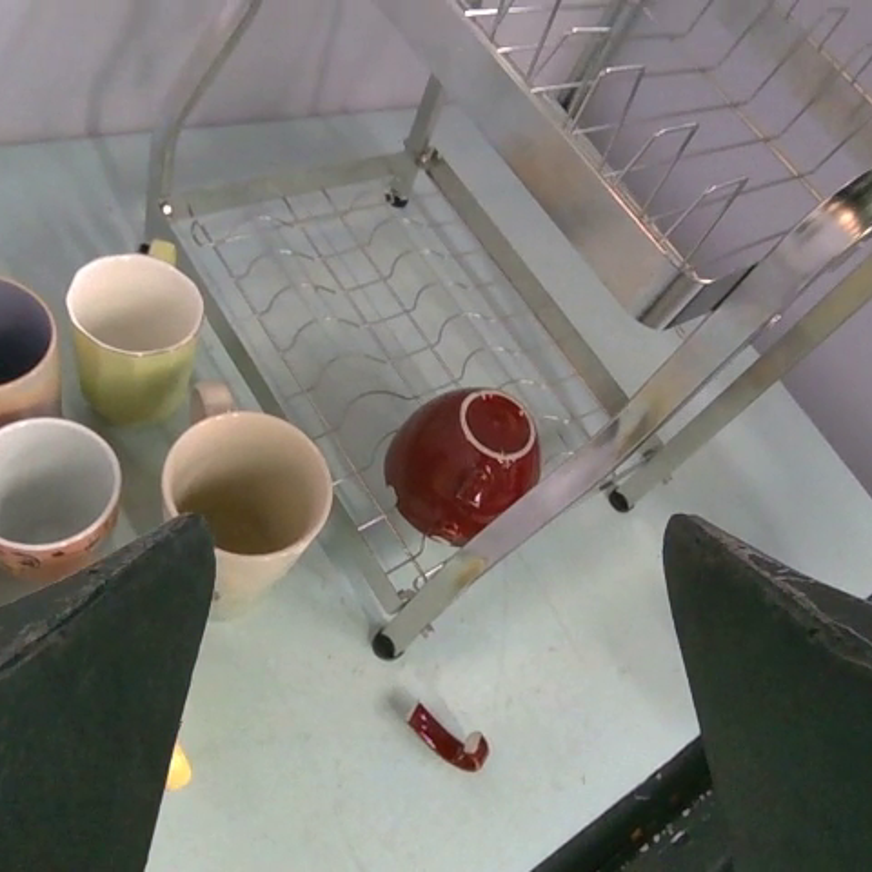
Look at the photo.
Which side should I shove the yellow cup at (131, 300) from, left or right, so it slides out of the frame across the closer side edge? right
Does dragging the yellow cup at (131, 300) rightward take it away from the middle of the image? no
